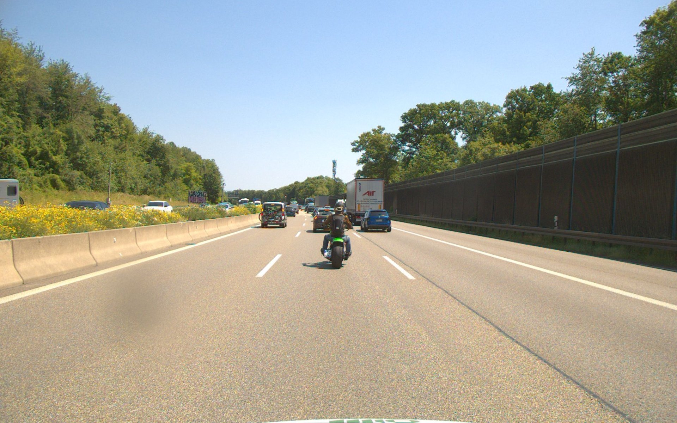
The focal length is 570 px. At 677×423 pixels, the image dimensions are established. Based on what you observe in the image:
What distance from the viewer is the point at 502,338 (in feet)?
22.1

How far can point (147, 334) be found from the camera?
678 cm

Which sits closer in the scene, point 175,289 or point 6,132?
point 175,289

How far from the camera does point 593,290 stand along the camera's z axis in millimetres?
11013

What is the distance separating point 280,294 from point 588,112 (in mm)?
75947

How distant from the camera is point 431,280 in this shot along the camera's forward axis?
12.5 meters

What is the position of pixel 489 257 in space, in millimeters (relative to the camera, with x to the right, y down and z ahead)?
(4671, 1522, 18323)

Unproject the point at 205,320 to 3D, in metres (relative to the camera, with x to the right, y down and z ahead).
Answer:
(-1.85, 1.44, 7.63)

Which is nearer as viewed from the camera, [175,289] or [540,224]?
[175,289]

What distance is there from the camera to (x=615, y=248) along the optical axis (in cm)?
1999

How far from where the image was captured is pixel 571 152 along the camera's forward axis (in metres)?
27.5

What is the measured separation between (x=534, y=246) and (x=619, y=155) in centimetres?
484

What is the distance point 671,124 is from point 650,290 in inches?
434

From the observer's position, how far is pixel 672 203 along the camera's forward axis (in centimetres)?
1929

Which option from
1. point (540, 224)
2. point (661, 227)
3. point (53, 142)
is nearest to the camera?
point (661, 227)

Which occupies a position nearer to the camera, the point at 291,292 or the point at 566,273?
the point at 291,292

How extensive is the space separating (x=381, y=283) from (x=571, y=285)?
12.8 ft

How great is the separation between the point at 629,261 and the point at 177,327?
1521 cm

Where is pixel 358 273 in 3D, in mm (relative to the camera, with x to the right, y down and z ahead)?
(335, 1472, 13480)

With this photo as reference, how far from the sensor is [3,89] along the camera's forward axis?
72859mm

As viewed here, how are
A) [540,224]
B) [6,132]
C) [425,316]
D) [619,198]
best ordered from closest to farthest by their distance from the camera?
[425,316]
[619,198]
[540,224]
[6,132]

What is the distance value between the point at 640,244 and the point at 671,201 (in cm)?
205

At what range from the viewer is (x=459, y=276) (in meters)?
13.2
